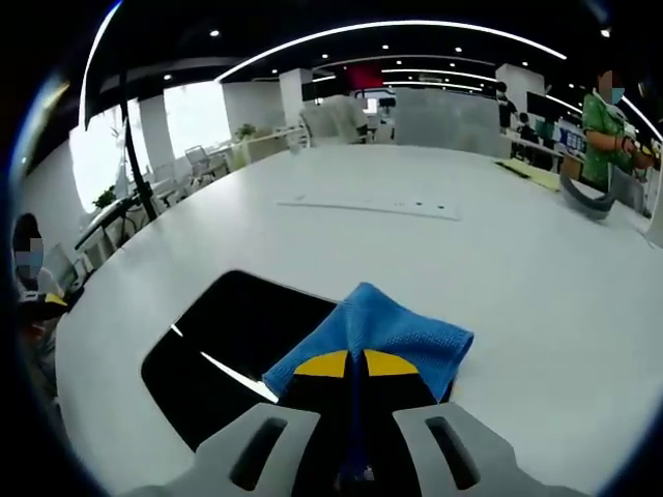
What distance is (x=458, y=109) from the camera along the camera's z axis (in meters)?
0.641

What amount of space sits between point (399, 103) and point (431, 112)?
13.7 cm

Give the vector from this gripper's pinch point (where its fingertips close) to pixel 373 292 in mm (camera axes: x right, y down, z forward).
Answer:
(9, -29, 17)

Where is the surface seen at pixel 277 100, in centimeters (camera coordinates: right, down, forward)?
(-187.1, -437.1, 496.2)

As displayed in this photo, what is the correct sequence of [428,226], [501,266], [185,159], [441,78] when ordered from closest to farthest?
[501,266], [428,226], [185,159], [441,78]

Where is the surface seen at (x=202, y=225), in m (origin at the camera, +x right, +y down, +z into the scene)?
(-0.263, -0.053, 0.350)

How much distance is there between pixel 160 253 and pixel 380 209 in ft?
1.260

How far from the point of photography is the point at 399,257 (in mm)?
214

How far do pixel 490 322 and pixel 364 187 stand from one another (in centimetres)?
30.9

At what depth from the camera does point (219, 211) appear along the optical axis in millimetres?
393

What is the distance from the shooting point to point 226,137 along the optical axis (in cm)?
411.2

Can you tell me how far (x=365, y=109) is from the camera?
2349 mm

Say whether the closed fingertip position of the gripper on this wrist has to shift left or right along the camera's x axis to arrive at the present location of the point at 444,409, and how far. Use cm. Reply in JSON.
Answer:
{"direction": "right", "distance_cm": 2.2}

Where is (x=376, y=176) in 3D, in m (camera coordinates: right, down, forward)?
(0.071, -0.160, 0.432)

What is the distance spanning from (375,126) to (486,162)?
6.948ft

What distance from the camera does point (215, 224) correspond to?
341mm

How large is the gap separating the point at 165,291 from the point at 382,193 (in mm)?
360

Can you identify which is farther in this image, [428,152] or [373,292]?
[428,152]

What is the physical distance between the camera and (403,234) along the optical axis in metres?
0.246

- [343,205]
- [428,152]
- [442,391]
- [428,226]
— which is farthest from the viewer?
[428,152]

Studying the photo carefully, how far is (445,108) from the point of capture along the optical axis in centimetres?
65.9

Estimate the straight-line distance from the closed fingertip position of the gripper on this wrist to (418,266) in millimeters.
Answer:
104

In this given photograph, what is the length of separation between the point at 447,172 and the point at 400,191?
0.180m

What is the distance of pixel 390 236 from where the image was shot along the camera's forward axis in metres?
0.246

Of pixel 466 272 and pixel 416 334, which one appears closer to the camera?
pixel 416 334

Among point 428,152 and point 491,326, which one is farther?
point 428,152

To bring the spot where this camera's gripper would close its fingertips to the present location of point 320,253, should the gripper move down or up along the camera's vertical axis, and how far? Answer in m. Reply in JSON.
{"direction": "up", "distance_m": 0.056}
